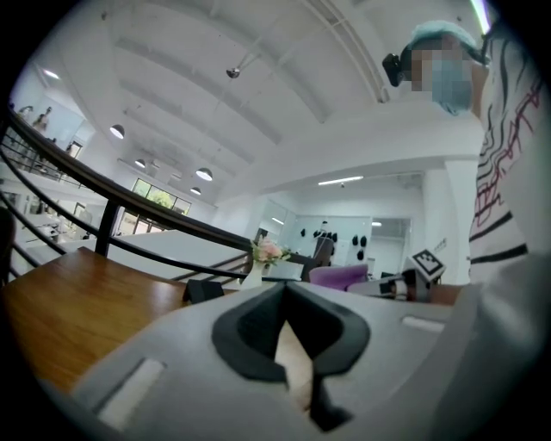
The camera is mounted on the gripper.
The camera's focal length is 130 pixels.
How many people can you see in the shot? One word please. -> One
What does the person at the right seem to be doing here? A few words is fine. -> Operating a hand-held gripper
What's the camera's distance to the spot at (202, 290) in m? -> ~0.45 metres
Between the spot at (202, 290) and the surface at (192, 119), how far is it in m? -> ~4.84 metres
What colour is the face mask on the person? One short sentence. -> The face mask is light blue.
